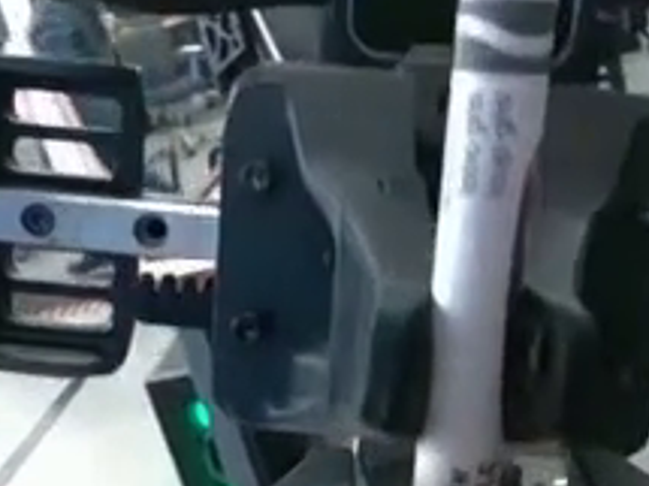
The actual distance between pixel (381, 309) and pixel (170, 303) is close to 92 millimeters.
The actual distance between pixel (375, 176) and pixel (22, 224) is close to 73 millimeters.
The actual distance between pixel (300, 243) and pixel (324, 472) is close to 66 millimeters.
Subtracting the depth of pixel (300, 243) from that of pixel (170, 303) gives 27 millimeters.
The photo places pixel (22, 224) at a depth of 177 millimeters.
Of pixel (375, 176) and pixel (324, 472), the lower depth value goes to pixel (324, 472).
